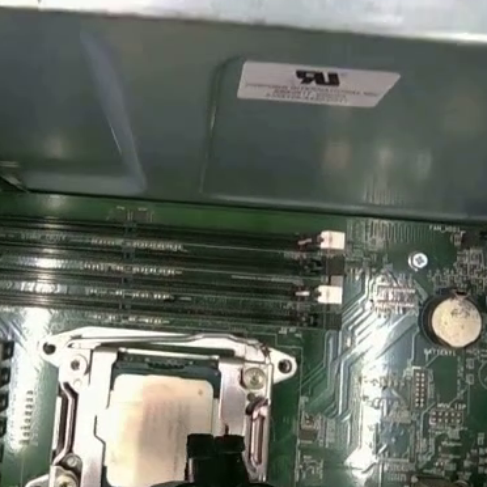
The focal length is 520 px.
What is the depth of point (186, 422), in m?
0.197
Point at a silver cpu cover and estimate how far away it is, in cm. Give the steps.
Position in the image: (139, 389)
Opposite edges: (55, 417), (267, 429)
Size in the image = √((267 − 55)² + (429 − 417)²) = 212 px
True size ≈ 8.2 cm
Depth = focal length × true size ÷ size in the image = 520 × 8.2 ÷ 212 = 20.1 cm
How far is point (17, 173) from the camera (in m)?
0.206
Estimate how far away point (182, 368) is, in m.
0.203
